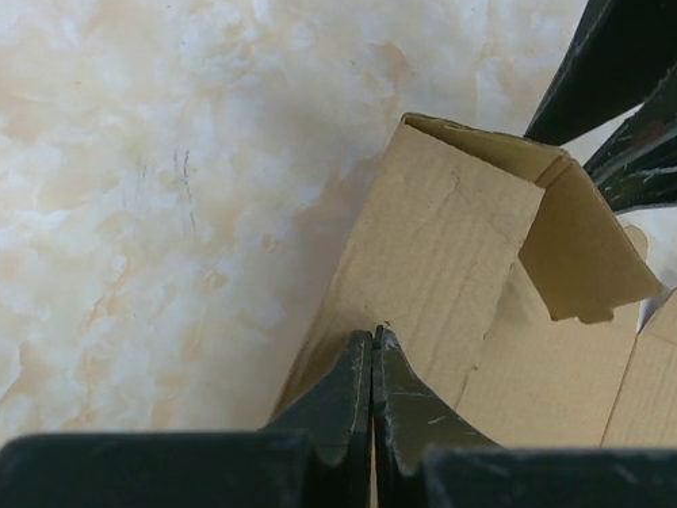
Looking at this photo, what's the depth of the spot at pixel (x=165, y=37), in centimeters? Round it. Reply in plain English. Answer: The distance from the camera to the spot at pixel (x=165, y=37) is 25 cm.
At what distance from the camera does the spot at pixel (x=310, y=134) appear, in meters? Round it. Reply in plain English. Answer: The spot at pixel (x=310, y=134) appears at a camera distance of 0.25 m.
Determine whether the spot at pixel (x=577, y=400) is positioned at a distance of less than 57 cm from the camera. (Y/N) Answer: Y
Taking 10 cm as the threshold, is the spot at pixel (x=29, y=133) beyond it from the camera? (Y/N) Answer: Y
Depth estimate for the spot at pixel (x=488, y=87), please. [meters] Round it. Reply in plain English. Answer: From the viewpoint of this photo, the spot at pixel (x=488, y=87) is 0.26 m away.
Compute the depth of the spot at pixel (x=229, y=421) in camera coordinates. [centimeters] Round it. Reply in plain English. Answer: Relative to the camera, the spot at pixel (x=229, y=421) sits at a depth of 23 cm.
